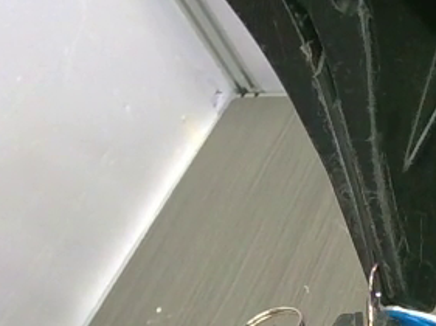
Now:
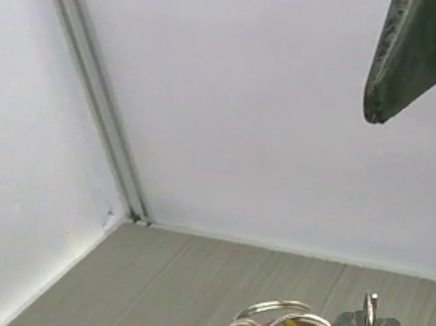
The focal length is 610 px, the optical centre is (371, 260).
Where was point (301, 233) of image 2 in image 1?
hidden
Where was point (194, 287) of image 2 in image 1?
[311, 151]
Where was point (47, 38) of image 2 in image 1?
out of view
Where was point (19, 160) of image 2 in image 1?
[115, 60]
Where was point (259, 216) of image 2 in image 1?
hidden
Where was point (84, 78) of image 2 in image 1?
out of view
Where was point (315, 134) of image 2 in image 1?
out of view
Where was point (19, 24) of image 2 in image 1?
out of view
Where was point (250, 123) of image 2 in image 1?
out of view
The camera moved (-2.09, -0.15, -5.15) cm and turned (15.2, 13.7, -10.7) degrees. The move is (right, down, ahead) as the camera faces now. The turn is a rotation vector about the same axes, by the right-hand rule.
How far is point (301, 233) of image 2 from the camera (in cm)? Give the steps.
Same point in image 1: hidden, so can't triangulate
Estimated depth ≈ 95.3 cm
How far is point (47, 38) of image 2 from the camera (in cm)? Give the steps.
Same point in image 1: out of view, so can't triangulate
Estimated depth ≈ 83.7 cm
